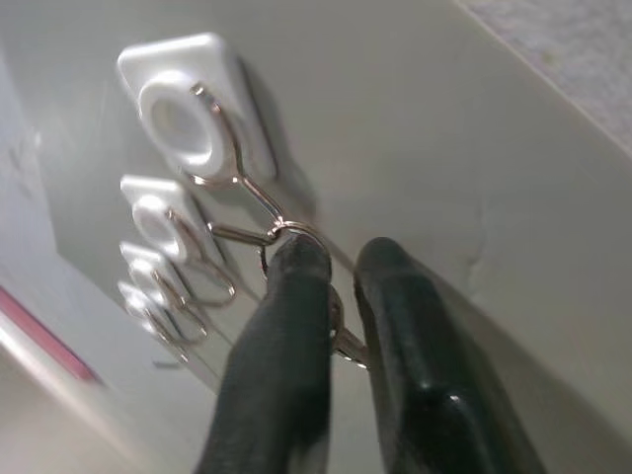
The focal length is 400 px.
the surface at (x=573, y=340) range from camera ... 8.7 centimetres
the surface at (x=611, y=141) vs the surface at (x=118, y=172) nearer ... the surface at (x=611, y=141)
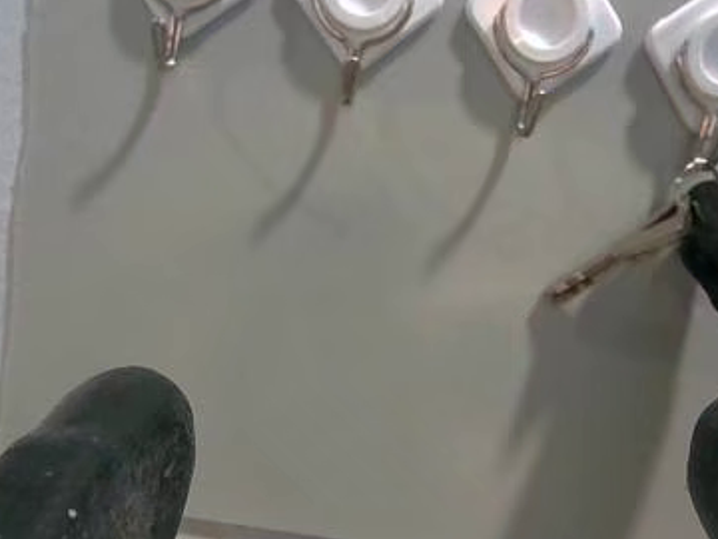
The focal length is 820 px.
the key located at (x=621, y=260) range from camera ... 29.1 centimetres
